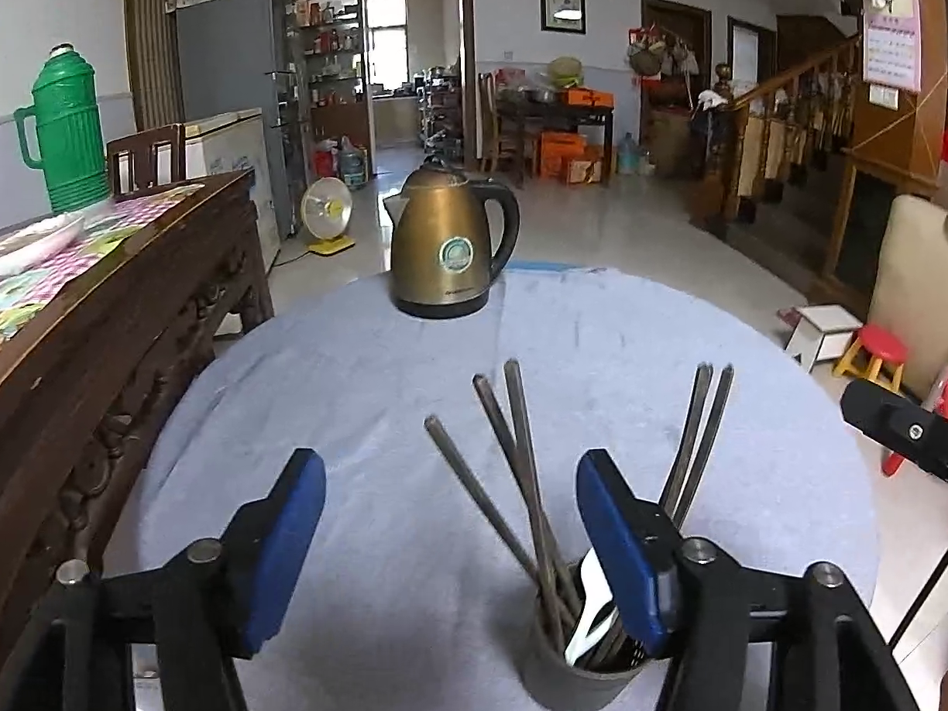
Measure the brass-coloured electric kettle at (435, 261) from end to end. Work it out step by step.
True size ≈ 21.9 cm
Opposite edges: (417, 316), (465, 177)
Apparent size = √((465 - 417)² + (316 - 177)²) = 147 px
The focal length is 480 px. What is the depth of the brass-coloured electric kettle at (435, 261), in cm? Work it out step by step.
Distance = focal length · true size / apparent size = 480 · 21.9 / 147 = 71.5 cm
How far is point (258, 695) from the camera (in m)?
0.247
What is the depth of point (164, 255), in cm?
54.2
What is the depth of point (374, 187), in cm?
399.4
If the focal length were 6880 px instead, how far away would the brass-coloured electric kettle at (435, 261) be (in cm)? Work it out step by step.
Distance = focal length · true size / apparent size = 6880 · 21.9 / 147 = 1025.0 cm
